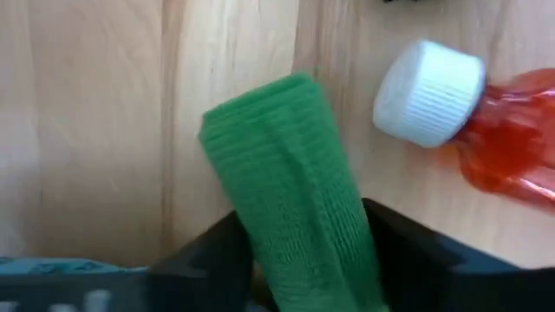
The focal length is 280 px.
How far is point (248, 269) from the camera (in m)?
0.087
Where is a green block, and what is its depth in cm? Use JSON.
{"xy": [295, 199], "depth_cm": 7.6}
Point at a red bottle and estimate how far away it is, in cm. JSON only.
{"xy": [486, 130], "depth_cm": 9.1}
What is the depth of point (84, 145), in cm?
11.5
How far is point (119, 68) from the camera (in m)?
0.110
